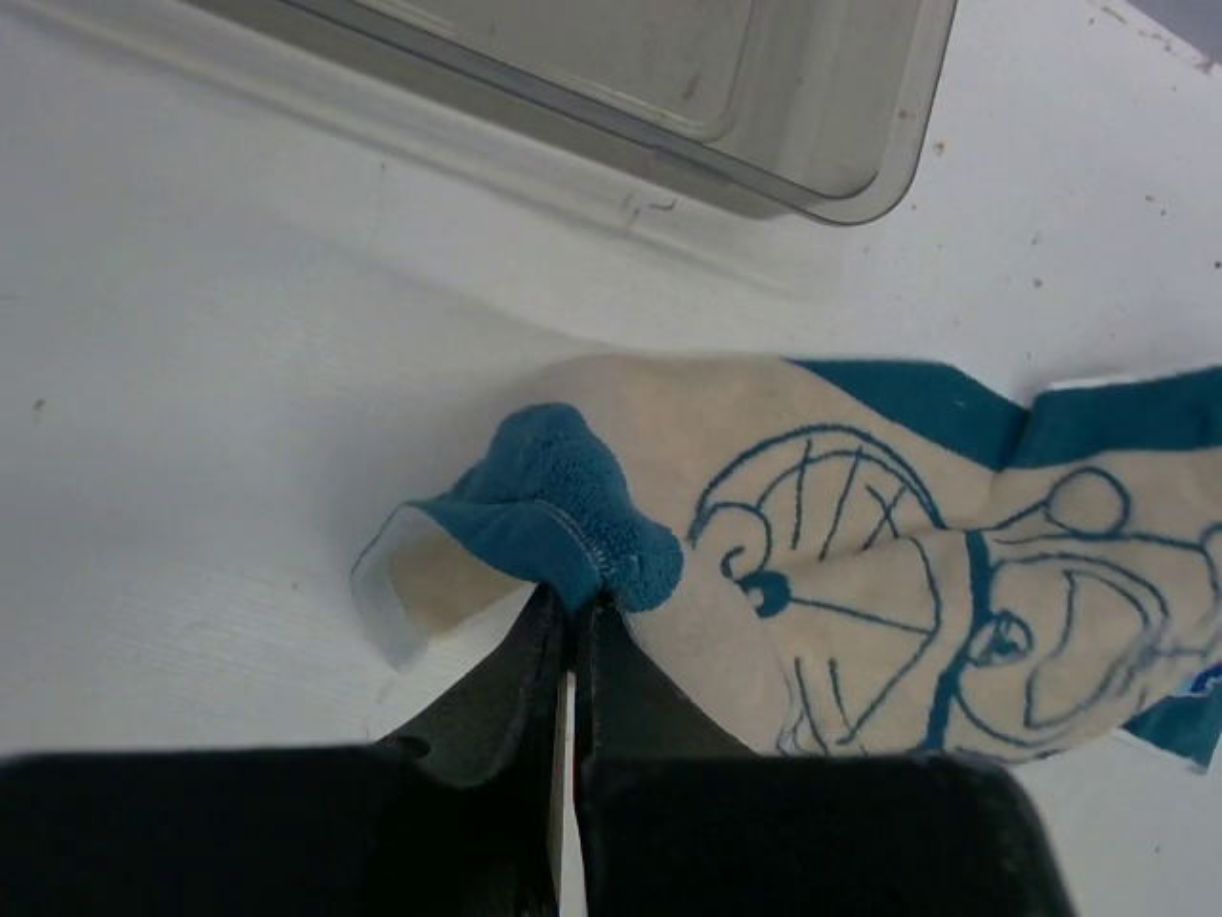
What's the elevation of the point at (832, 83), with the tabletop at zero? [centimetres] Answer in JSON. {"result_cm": 3.2}
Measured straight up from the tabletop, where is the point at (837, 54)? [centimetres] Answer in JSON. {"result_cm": 3.2}
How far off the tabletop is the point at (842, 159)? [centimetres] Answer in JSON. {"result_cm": 6.5}
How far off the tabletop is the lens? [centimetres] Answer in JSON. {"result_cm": 37.3}
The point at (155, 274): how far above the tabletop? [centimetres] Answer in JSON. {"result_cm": 0.0}
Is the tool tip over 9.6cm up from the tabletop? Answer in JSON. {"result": true}
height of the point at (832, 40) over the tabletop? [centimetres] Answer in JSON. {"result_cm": 2.3}
